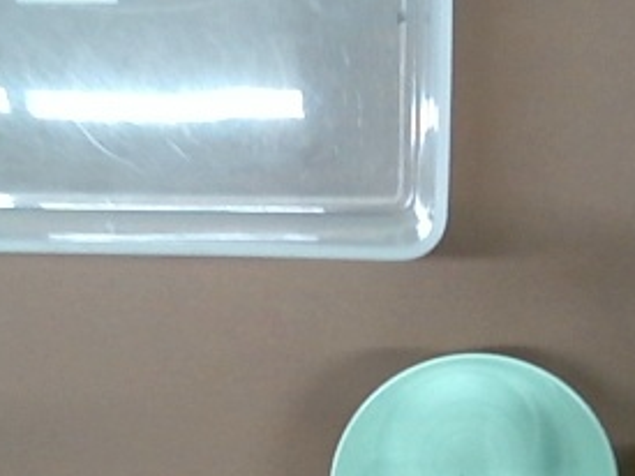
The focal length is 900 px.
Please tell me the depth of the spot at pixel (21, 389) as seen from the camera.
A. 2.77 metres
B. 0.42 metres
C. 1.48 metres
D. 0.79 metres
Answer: B.
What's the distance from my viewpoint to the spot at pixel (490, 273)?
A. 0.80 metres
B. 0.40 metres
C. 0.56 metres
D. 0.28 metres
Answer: B.
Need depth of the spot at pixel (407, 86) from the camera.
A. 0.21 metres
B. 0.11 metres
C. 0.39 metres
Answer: C.
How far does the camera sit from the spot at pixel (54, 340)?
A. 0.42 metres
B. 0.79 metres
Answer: A.
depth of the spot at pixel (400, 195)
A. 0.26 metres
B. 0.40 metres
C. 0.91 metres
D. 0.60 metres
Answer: B.
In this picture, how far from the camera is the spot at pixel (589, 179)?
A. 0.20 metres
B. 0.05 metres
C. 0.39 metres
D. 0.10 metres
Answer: C.
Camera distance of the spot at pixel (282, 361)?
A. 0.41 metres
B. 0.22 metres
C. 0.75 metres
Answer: A.
